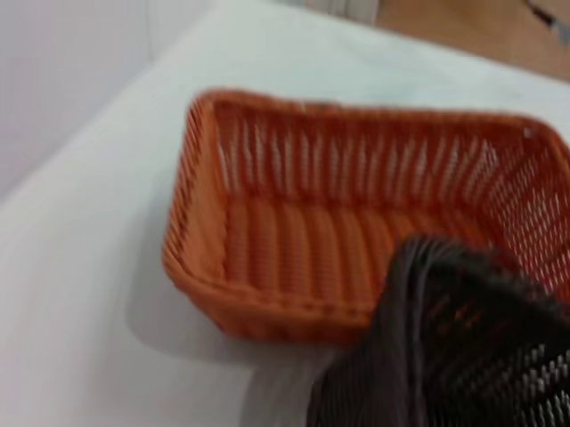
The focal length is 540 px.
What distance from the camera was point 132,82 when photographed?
0.582 m

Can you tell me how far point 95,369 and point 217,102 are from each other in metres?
0.217

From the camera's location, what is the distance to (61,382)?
1.129 feet

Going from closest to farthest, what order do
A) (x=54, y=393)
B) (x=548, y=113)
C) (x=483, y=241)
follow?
1. (x=54, y=393)
2. (x=483, y=241)
3. (x=548, y=113)

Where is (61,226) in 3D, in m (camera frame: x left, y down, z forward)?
(0.172, 0.008, 0.434)

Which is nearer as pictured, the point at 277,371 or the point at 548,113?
the point at 277,371

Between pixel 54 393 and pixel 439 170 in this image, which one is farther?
pixel 439 170

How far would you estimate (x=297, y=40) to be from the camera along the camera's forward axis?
681 millimetres

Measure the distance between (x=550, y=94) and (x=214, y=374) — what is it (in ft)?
1.729

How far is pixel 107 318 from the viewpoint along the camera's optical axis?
379mm

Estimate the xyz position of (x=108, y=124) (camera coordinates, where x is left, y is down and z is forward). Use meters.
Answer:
(0.166, -0.089, 0.530)

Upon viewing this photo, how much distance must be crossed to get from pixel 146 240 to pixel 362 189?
0.607 ft

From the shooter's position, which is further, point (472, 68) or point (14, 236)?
point (472, 68)

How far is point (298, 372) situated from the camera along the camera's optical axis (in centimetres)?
36.3

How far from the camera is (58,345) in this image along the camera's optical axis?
0.362 metres

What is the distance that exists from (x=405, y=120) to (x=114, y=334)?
0.919 ft

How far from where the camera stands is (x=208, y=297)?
30.1 centimetres

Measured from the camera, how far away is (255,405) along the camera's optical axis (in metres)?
0.345

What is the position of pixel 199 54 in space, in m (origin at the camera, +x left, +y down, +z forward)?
(0.092, -0.189, 0.636)

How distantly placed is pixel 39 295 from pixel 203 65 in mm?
338

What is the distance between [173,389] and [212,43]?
17.52 inches

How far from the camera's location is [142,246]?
1.399ft

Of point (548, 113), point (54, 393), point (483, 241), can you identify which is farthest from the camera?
point (548, 113)
